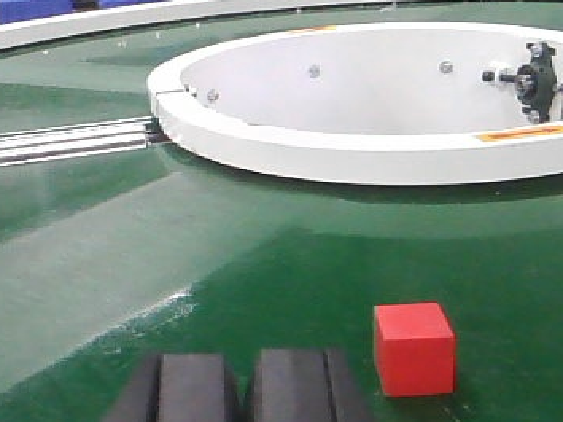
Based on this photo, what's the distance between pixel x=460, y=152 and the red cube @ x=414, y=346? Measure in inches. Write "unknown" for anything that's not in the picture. 11.7 inches
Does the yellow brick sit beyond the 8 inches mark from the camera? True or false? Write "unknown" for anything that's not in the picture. unknown
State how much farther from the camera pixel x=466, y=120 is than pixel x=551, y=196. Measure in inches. 21.6 inches
